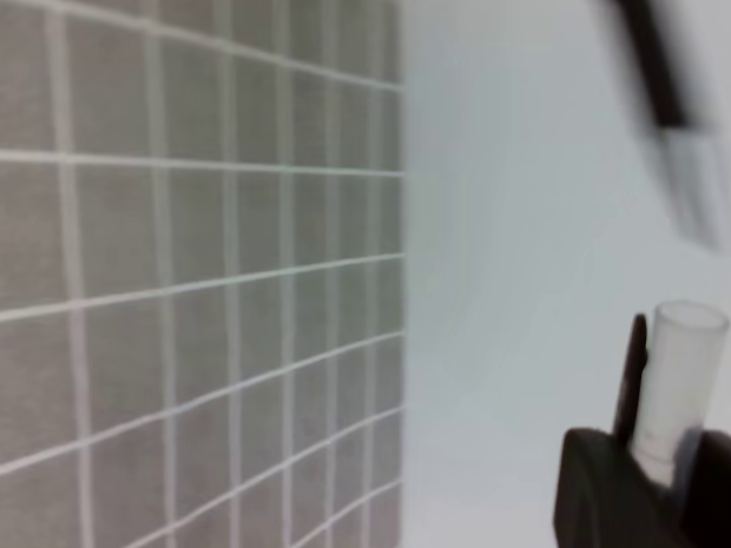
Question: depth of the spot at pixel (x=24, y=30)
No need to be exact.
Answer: 10 inches.

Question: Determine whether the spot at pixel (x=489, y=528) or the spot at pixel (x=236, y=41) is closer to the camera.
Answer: The spot at pixel (x=236, y=41).

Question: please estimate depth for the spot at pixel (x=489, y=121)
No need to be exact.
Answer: 17 inches.

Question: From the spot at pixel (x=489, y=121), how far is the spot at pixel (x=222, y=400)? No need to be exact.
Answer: 9 inches.

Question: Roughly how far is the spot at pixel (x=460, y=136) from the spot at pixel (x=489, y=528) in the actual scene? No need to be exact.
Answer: 10 inches.

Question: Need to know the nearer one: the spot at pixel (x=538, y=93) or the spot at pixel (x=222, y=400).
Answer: The spot at pixel (x=222, y=400).

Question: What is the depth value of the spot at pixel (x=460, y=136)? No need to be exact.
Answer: 18 inches.

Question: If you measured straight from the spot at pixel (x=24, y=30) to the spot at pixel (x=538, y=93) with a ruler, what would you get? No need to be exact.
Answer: 11 inches.

